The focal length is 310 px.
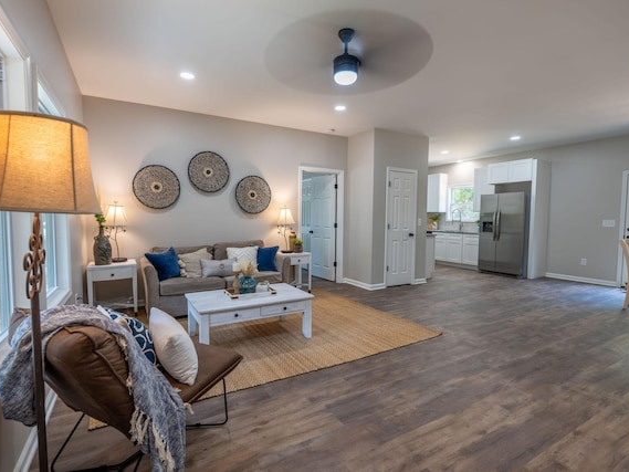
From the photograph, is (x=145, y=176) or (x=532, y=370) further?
(x=145, y=176)

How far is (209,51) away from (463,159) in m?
6.87

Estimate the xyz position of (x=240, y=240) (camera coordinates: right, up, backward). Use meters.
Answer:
(-1.16, -0.07, -4.84)

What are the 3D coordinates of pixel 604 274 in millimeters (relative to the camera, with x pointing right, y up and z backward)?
(5167, -693, -5819)

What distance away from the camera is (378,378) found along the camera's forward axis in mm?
2454

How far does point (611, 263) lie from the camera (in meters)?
5.72

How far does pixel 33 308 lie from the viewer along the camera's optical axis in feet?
3.17

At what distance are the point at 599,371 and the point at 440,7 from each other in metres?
3.07

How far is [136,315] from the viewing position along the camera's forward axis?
3.75 meters

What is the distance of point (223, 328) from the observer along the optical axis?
11.3 feet

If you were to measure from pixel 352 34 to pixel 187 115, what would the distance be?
283cm

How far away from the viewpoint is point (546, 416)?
6.72ft

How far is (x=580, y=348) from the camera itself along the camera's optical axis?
308cm

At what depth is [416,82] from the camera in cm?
339

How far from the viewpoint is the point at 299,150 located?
17.4ft

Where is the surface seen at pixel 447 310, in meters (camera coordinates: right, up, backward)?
(1.75, -0.98, -4.25)

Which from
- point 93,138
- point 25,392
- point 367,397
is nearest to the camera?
point 25,392

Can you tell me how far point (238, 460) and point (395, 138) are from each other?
16.6 ft

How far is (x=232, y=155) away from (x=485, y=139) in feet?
14.9

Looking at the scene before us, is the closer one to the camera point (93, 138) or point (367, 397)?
point (367, 397)

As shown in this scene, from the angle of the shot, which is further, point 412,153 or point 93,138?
point 412,153

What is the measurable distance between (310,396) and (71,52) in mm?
3544

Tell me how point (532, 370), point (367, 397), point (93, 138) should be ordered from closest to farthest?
1. point (367, 397)
2. point (532, 370)
3. point (93, 138)
